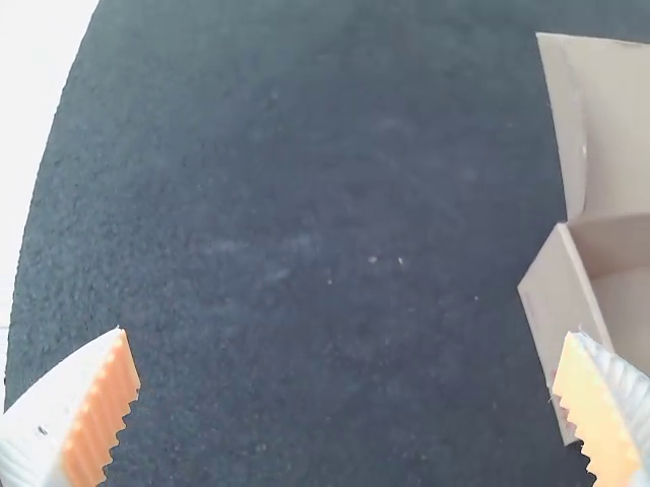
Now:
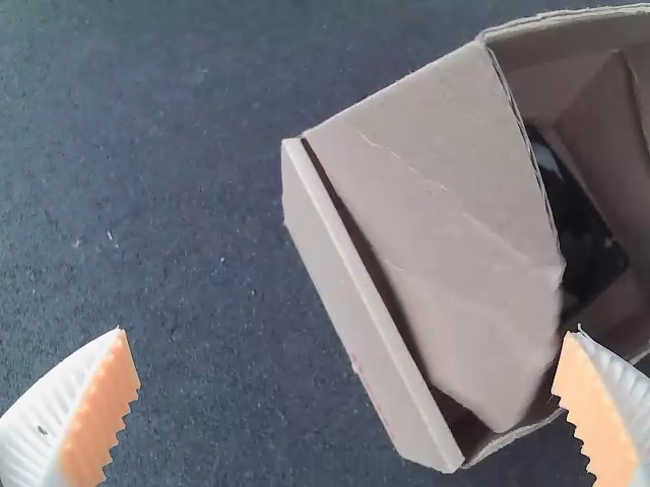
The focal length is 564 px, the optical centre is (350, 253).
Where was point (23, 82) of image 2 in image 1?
[329, 132]
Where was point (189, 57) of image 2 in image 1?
[463, 162]
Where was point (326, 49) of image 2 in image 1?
[552, 184]
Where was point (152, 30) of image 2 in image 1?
[436, 133]
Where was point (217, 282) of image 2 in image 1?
[472, 311]
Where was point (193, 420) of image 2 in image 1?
[437, 393]
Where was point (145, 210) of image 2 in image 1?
[428, 253]
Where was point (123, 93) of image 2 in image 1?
[415, 171]
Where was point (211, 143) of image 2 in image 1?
[477, 224]
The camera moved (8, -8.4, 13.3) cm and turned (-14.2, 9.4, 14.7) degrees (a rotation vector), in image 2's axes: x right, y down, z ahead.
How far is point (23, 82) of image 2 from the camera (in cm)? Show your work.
Match in image 1: (329, 132)
Lens distortion: too large to triangulate
Estimated depth ≈ 28.5 cm
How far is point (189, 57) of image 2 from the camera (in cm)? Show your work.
Match in image 1: (463, 162)
Lens distortion: too large to triangulate
Estimated depth ≈ 30.0 cm
